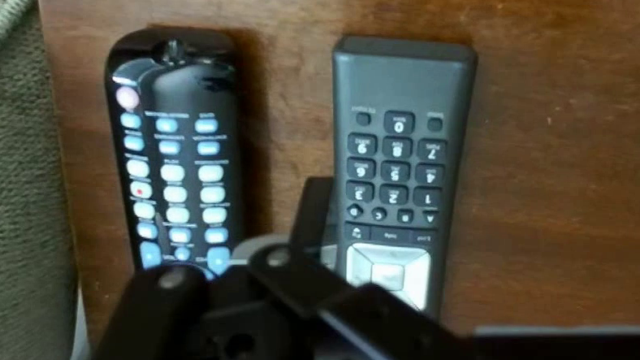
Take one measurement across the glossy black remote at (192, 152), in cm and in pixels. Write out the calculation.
Physical size ~ 4.7 cm
Edge pixels: (116, 157), (238, 150)
Apparent size = sqrt((238 - 116)**2 + (157 - 150)**2) = 122 px
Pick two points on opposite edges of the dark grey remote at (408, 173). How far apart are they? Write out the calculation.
Physical size ~ 4.6 cm
Edge pixels: (334, 163), (456, 181)
Apparent size = sqrt((456 - 334)**2 + (181 - 163)**2) = 123 px
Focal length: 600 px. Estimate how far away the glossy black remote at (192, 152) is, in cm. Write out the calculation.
Distance = focal length * physical size / apparent size = 600 * 4.7 / 122 = 23.1 cm
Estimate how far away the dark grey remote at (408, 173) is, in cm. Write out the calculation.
Distance = focal length * physical size / apparent size = 600 * 4.6 / 123 = 22.4 cm
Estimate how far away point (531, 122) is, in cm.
23.7
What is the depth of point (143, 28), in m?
0.231
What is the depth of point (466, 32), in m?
0.222
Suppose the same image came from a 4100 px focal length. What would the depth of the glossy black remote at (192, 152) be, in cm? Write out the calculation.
Distance = focal length * physical size / apparent size = 4100 * 4.7 / 122 = 158.0 cm
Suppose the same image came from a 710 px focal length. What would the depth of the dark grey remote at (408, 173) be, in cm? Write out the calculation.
Distance = focal length * physical size / apparent size = 710 * 4.6 / 123 = 26.6 cm
